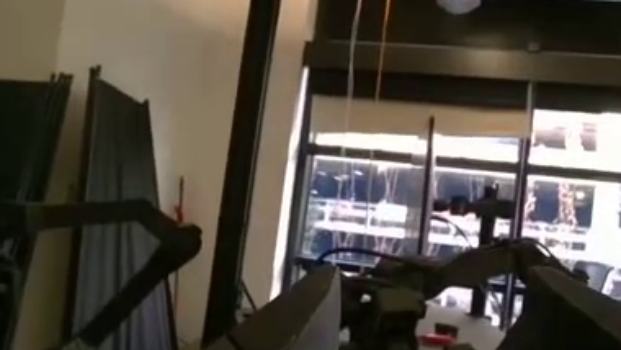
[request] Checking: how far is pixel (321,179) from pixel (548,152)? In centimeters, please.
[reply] 159.8 centimeters
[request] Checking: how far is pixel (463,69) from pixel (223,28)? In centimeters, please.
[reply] 182.2 centimeters
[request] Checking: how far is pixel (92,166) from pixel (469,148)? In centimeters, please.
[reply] 230.5 centimeters
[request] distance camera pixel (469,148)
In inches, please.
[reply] 139.8 inches
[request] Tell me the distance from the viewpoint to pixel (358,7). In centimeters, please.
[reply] 386.3 centimeters
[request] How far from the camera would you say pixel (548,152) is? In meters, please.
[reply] 3.389 meters
